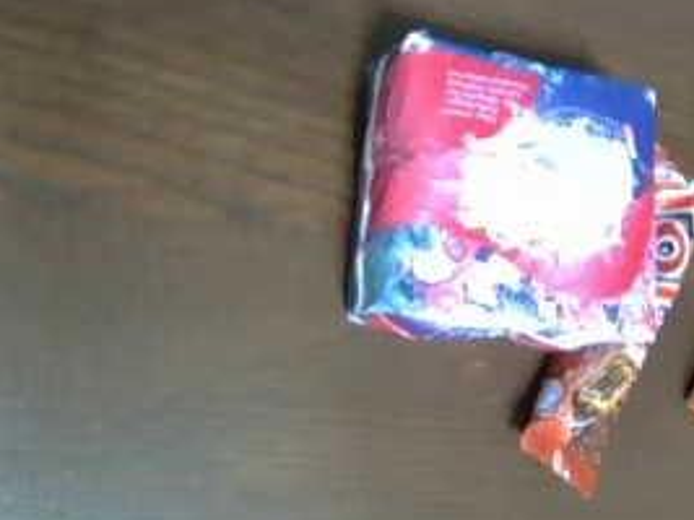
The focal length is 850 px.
### Calculate the distance from the surface at [97, 191] to the surface at [102, 274].
A. 3.4 cm
B. 5.2 cm
C. 1.4 cm
D. 2.2 cm
A

### Camera distance of the surface at [635, 204]?
A. 242.7 cm
B. 36.6 cm
C. 129.2 cm
D. 68.8 cm
B

### Give the depth of the surface at [144, 508] relative to the camera.
A. 34.2 cm
B. 16.6 cm
A

